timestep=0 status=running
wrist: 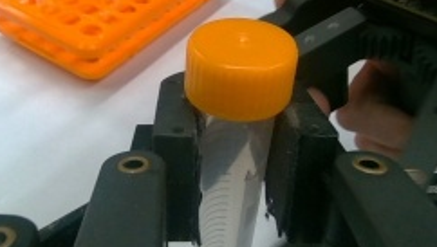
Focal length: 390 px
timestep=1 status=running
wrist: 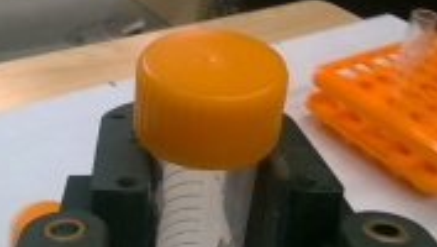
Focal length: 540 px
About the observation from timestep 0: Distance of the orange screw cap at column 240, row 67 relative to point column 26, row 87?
about 28.3 cm

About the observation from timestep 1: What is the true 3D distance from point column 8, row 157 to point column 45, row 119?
about 5.1 cm

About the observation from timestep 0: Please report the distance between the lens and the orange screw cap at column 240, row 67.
about 7.7 cm

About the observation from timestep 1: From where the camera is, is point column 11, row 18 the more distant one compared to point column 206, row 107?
yes

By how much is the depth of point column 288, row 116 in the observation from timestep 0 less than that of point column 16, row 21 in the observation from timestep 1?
184.1 cm

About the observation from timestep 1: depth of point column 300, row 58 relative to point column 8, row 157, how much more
about 20.4 cm

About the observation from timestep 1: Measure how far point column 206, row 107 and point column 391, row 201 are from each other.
about 33.3 cm

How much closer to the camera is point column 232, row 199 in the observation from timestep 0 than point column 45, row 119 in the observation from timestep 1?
29.1 cm

